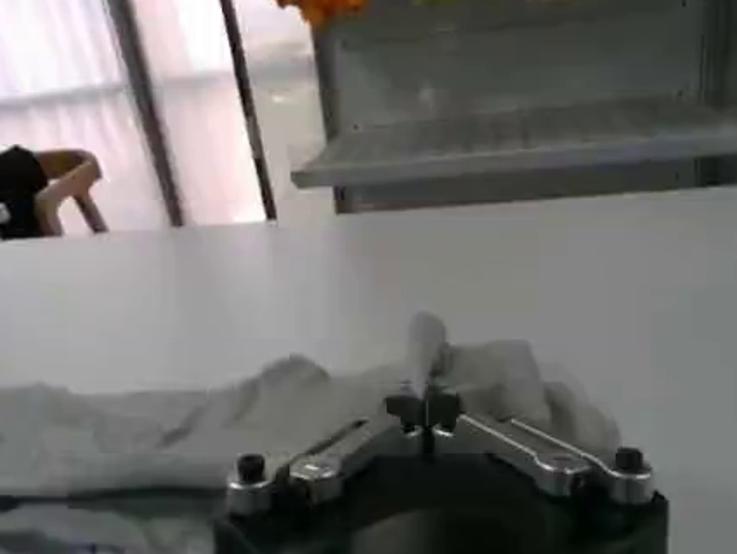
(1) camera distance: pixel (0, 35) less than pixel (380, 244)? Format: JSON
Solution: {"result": false}
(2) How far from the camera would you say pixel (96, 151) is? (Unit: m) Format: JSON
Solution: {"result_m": 2.06}
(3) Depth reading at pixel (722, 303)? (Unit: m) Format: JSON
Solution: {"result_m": 0.34}
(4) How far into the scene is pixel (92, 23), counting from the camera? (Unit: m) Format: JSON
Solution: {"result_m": 1.88}
